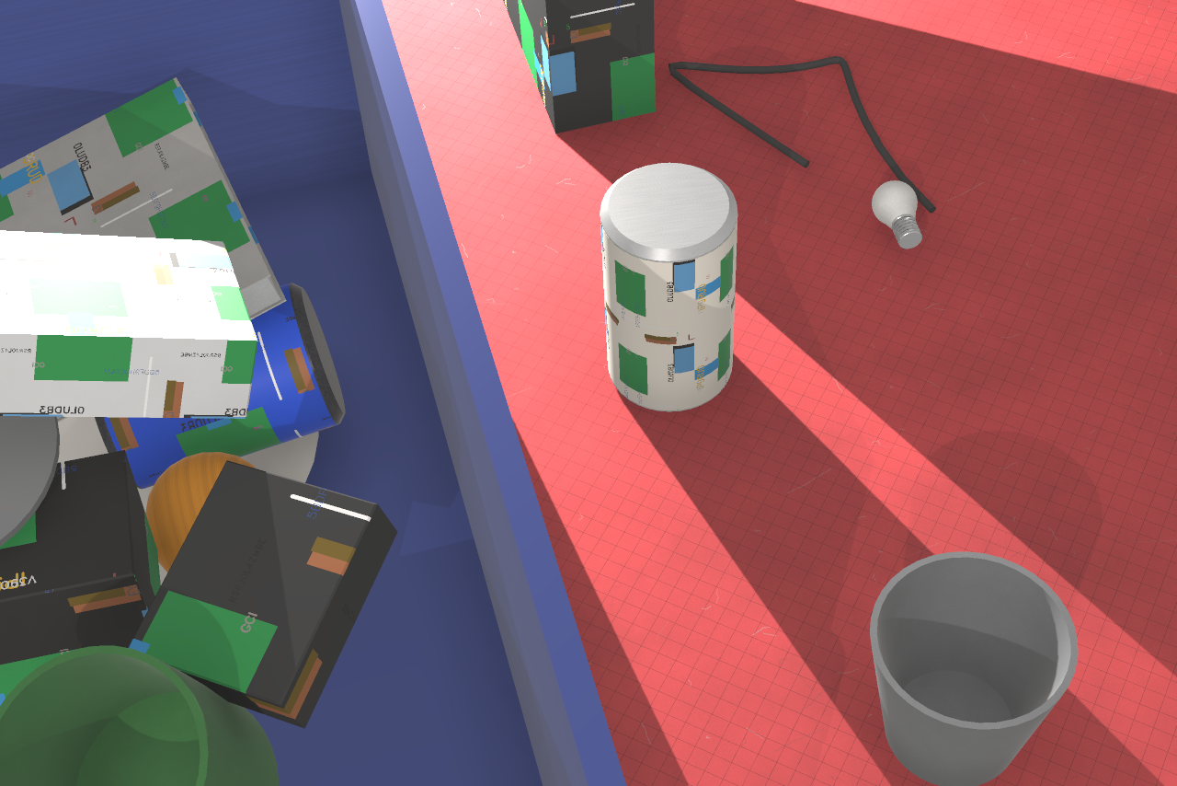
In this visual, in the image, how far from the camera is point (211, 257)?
0.774 meters

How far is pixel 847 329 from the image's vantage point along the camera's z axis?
0.954 metres

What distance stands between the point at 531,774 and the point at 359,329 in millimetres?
285

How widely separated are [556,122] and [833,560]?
33.7 cm

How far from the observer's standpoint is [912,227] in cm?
97.4

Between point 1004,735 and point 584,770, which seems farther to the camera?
point 1004,735

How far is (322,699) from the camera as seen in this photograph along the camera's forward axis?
2.696 feet

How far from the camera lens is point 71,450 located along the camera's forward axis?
3.002ft

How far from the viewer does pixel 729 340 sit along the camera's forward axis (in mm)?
905

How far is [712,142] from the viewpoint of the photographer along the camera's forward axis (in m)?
1.049

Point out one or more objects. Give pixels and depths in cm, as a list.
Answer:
- box (267, 590): 68.2 cm

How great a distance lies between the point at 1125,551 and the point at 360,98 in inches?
18.19

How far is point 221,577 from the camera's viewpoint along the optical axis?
0.689 m

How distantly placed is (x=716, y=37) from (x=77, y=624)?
57.7 centimetres

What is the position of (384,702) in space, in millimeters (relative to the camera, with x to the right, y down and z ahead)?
(-94, 143, 820)

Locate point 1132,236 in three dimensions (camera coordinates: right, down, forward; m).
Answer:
(0.303, -0.087, 0.988)

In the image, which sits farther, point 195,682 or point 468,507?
point 468,507

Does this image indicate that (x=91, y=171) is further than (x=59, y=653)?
Yes
